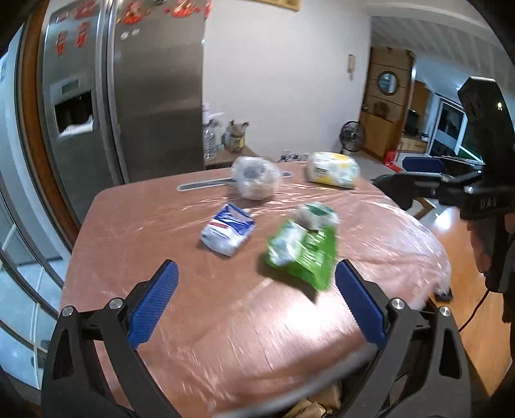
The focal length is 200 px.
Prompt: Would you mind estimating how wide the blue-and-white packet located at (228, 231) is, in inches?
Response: Approximately 3.0in.

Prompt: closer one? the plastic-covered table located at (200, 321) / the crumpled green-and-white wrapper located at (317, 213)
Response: The plastic-covered table.

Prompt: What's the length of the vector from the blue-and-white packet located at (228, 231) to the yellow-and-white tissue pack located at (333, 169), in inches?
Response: Approximately 11.7in.

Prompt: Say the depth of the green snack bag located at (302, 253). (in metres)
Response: Approximately 0.249m.

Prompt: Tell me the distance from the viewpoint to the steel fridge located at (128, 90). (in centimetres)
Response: Approximately 62.9cm.

